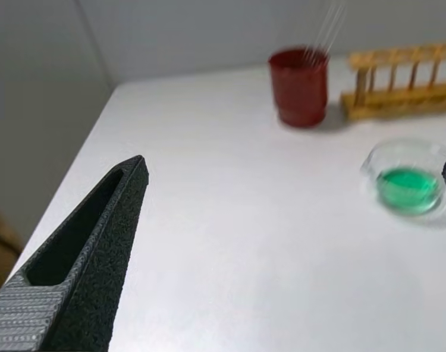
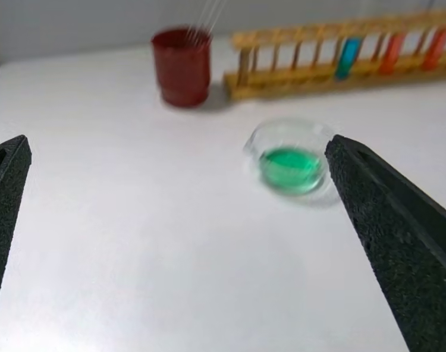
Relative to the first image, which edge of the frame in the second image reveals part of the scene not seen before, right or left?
Right.
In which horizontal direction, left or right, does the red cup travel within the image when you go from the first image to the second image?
Left.
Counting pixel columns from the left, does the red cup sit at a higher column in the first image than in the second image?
Yes.
